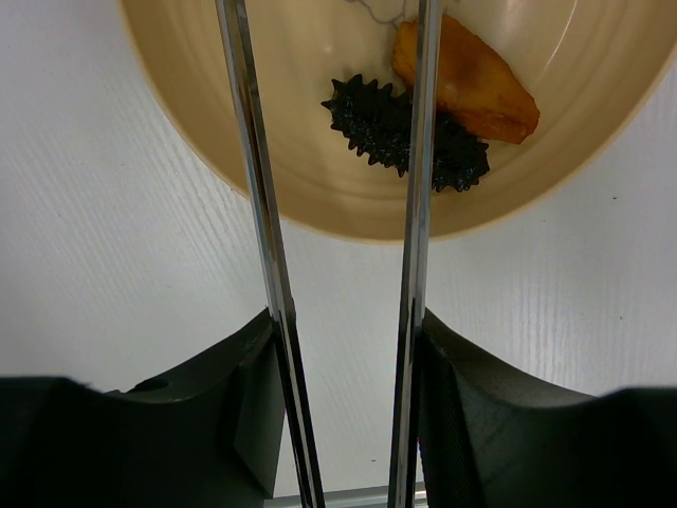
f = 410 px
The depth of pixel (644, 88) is 15.0 centimetres.
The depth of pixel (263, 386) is 10.1 centimetres.
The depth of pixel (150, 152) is 19.4 centimetres.
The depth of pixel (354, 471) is 32.0 centimetres.
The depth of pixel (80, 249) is 22.4 centimetres.
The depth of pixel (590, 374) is 25.9 centimetres.
